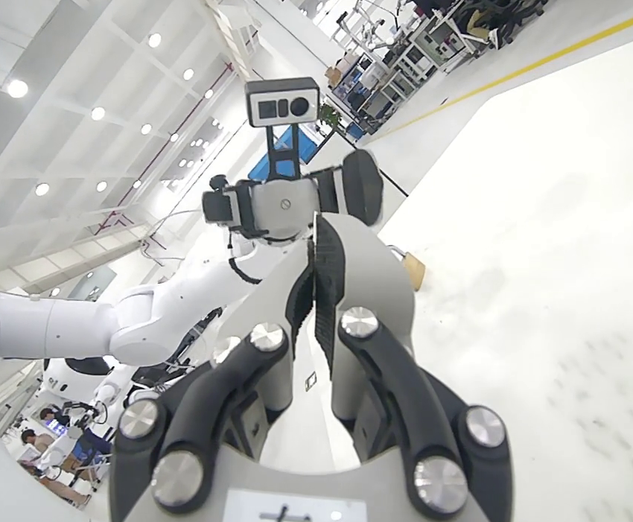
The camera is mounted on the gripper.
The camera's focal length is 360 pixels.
What's farther from the viewpoint: the spot at (281, 386) or the spot at (570, 150)? Reply in plain English. Out of the spot at (281, 386) and the spot at (570, 150), the one further from the camera is the spot at (570, 150).
What is the distance between the camera and the spot at (526, 137)? Reply in plain English. Measured from the camera, the spot at (526, 137) is 18.8in away.
I'm checking: the spot at (272, 335) further than 2in from the camera? Write 1 for yes and 0 for no. 1
How far is the spot at (141, 329) to the spot at (272, 335)? Reply in plain English. Straight-line distance, the spot at (141, 329) to the spot at (272, 335): 18.2in.
What's the camera depth reading for the spot at (509, 103)? Reply in plain English. The camera depth at the spot at (509, 103) is 23.4in.
Compute the depth of the spot at (197, 80) in camera coordinates. Reply in plain English. The spot at (197, 80) has a depth from the camera of 230.0in.
Tell me how far into the scene the spot at (141, 329) sits, measured from the camera. Reply in plain English. Relative to the camera, the spot at (141, 329) sits at a depth of 18.9in.
